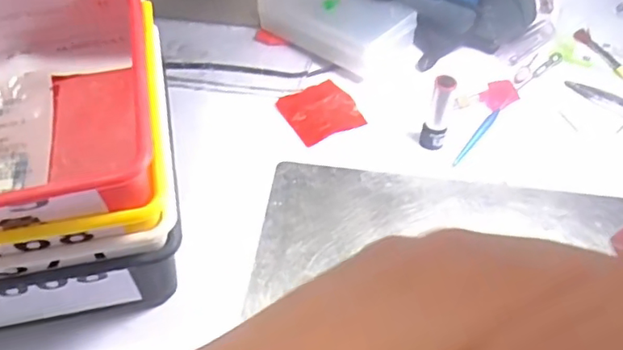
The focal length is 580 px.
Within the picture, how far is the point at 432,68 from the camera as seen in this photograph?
0.492 metres

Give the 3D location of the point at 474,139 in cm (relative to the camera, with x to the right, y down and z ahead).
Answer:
(12.2, -2.7, 43.4)

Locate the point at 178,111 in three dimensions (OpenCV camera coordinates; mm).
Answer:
(-102, -49, 447)

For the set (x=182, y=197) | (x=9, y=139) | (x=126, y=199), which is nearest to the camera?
(x=126, y=199)

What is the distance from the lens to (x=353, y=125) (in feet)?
1.465

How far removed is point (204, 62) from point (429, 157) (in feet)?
0.671

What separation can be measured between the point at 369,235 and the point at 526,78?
8.41 inches

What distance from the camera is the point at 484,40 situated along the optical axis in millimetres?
495

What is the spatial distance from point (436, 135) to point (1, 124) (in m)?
0.284

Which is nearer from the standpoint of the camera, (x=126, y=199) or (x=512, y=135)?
(x=126, y=199)

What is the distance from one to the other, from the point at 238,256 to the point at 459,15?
0.264 m

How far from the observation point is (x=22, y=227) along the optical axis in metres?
0.256

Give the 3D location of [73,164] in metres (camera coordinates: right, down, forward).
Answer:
(-0.133, -0.006, 0.324)

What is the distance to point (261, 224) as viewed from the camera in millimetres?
382

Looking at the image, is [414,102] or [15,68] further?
[414,102]

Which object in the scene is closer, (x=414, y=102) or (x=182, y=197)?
(x=182, y=197)

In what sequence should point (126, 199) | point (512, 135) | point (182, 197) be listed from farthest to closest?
1. point (512, 135)
2. point (182, 197)
3. point (126, 199)

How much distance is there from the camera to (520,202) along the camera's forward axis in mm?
396

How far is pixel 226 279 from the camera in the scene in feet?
1.169

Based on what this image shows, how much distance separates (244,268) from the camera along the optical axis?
36.1 cm

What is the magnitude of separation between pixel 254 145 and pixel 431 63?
169mm

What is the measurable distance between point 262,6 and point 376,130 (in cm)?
15.2

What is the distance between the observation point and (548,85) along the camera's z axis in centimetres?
47.5
